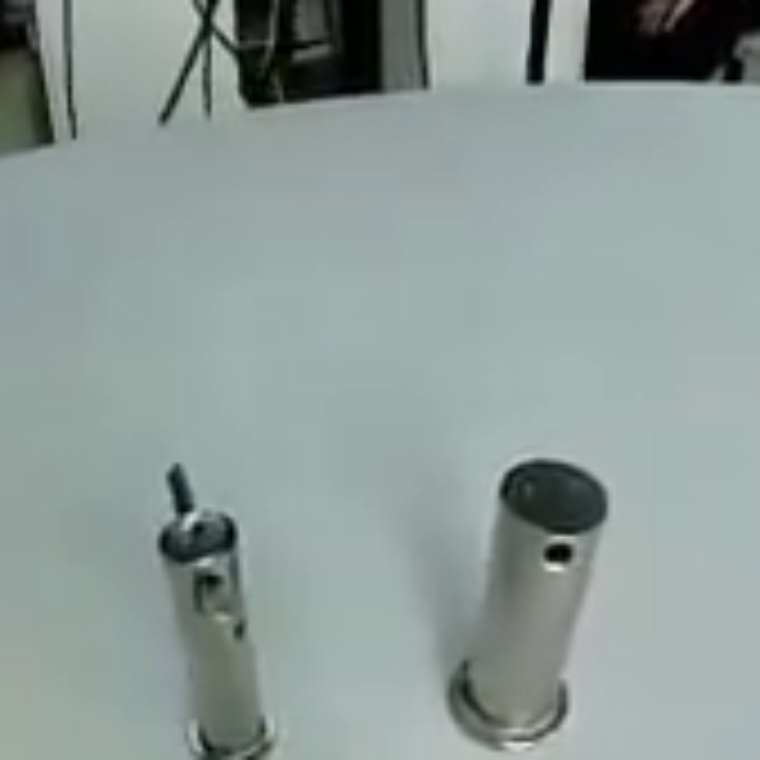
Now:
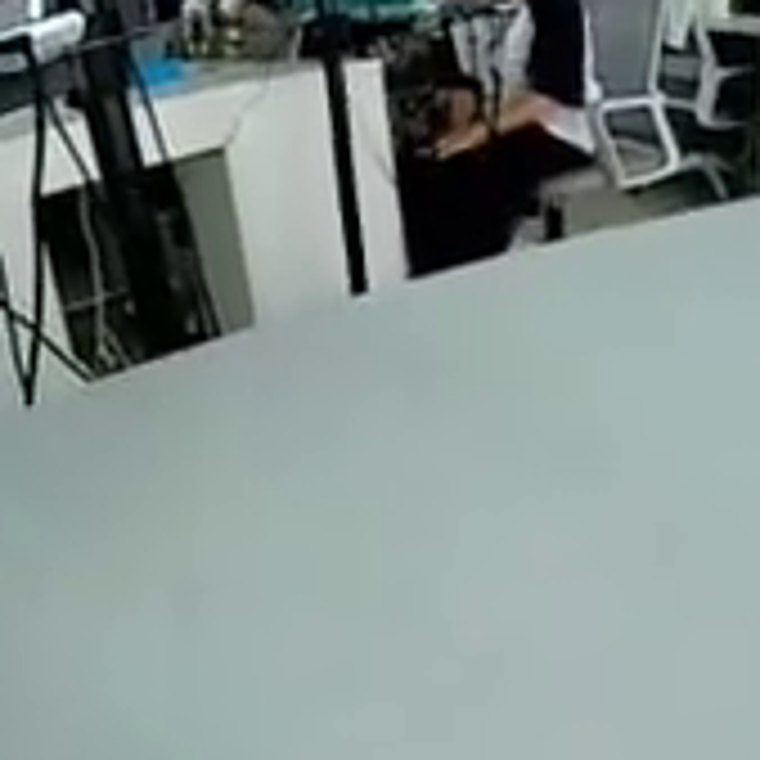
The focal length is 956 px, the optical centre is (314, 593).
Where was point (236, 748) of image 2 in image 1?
[446, 400]
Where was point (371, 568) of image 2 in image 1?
[568, 295]
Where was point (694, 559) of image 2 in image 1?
out of view
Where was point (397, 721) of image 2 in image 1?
[580, 410]
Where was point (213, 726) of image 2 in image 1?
[428, 380]
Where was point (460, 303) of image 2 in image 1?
[661, 111]
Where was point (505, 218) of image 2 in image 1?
[689, 53]
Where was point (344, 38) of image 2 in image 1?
out of view
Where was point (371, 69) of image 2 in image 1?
out of view
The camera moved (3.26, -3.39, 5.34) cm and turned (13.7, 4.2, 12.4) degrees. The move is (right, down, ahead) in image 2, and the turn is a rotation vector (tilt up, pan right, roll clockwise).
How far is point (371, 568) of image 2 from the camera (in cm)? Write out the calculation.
Match in image 1: (568, 295)
Lens distortion: too large to triangulate
Depth by eye ≈ 29.4 cm
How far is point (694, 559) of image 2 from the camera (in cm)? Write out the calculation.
Match in image 1: out of view, so can't triangulate
Depth by eye ≈ 27.5 cm
